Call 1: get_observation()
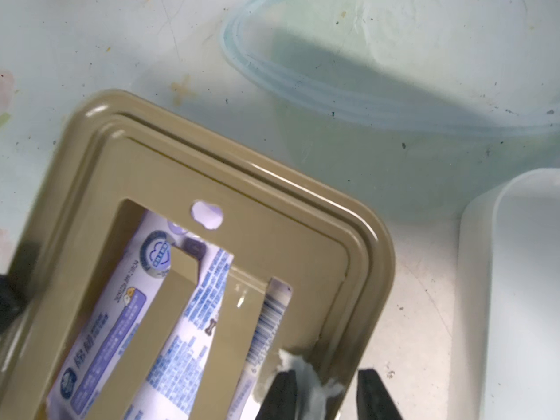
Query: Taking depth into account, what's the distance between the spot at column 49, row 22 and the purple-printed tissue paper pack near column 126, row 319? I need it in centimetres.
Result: 29.9 cm
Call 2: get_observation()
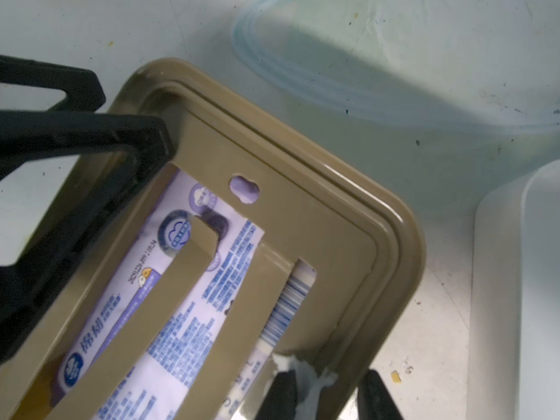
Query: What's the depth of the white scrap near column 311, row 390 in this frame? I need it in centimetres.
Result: 9.2 cm
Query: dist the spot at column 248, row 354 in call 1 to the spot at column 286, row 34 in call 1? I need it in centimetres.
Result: 20.1 cm
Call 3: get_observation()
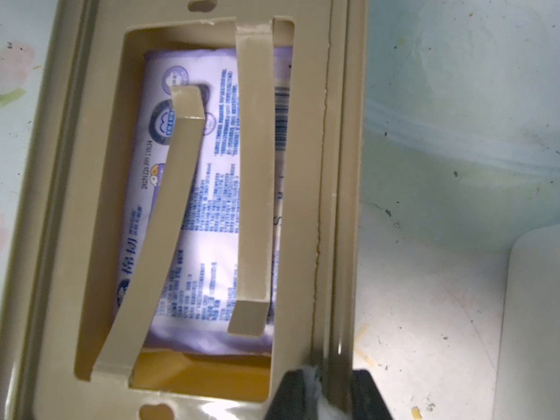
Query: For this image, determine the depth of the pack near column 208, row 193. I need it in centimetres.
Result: 13.0 cm
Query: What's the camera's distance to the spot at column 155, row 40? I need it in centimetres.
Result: 14.0 cm
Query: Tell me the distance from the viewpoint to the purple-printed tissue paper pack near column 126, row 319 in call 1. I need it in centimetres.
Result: 12.5 cm
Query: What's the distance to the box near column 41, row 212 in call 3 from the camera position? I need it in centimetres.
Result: 13.2 cm
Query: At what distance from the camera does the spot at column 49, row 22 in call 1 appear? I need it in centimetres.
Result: 29.9 cm
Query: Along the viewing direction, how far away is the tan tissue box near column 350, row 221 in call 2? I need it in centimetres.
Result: 10.1 cm
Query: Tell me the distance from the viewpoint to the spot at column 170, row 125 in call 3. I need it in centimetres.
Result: 13.7 cm
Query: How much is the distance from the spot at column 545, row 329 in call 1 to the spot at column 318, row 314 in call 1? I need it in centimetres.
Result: 14.8 cm
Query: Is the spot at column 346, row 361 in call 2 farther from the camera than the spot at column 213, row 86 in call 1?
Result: no
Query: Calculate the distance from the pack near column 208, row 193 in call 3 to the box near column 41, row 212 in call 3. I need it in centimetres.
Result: 6.5 cm
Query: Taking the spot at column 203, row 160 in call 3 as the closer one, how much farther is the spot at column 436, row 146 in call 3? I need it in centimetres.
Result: 5.2 cm
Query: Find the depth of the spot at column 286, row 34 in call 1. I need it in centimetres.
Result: 22.0 cm
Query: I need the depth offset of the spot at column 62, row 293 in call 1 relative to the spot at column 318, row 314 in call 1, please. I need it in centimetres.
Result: 2.2 cm
